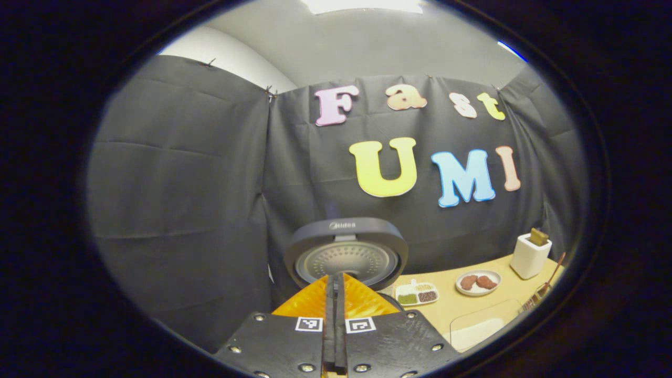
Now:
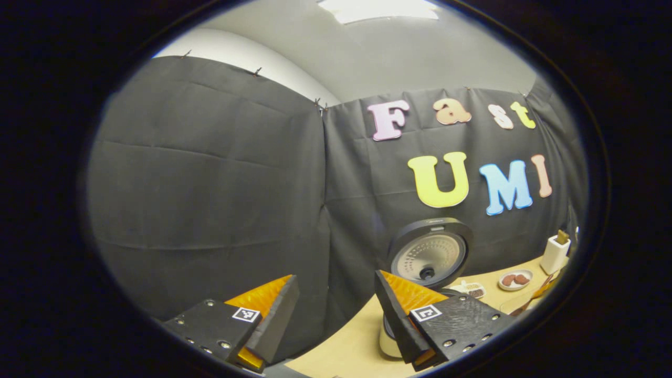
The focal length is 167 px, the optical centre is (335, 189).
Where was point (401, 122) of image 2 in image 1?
[347, 107]
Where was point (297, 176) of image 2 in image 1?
[233, 163]
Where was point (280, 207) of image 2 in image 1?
[213, 196]
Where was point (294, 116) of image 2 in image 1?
[238, 104]
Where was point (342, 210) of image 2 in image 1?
[278, 199]
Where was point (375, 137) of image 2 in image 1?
[317, 123]
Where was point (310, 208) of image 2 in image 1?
[246, 197]
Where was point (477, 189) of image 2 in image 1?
[427, 178]
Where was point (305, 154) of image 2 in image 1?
[244, 141]
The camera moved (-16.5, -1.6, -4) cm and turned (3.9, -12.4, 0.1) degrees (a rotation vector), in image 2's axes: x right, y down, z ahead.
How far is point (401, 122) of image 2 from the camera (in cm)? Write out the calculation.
Match in image 1: (347, 107)
Lens distortion: too large to triangulate
Depth ≈ 99.5 cm
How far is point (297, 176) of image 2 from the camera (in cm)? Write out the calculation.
Match in image 1: (233, 163)
Lens distortion: too large to triangulate
Depth ≈ 96.3 cm
